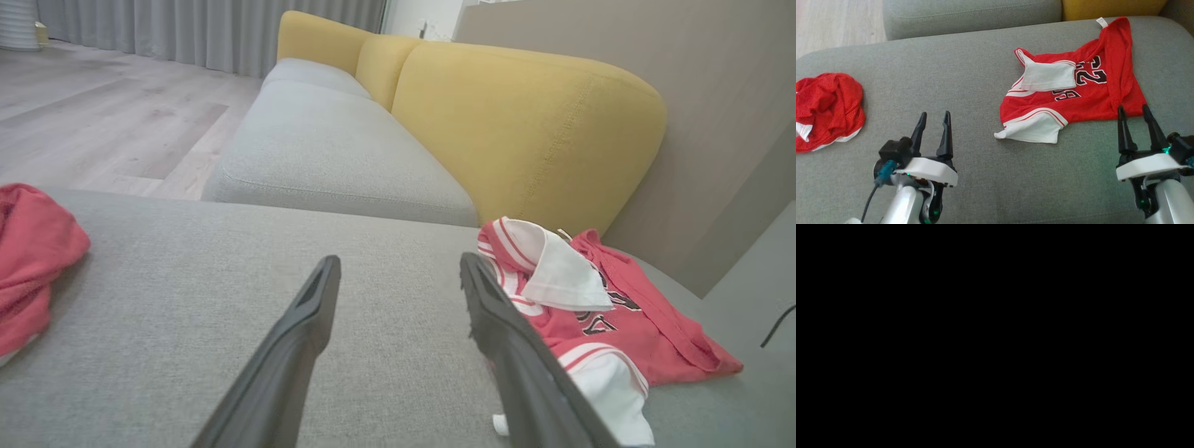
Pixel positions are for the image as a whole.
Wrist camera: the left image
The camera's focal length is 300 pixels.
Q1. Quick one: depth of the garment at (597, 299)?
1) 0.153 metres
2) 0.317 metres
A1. 2)

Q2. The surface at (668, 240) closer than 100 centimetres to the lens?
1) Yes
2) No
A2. 1)

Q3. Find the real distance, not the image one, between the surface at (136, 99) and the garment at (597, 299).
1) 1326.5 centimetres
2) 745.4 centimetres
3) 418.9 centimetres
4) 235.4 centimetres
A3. 4)

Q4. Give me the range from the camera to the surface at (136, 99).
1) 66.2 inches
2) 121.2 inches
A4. 1)

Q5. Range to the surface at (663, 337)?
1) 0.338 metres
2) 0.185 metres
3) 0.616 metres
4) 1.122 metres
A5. 1)

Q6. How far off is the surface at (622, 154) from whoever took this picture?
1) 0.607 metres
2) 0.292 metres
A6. 1)

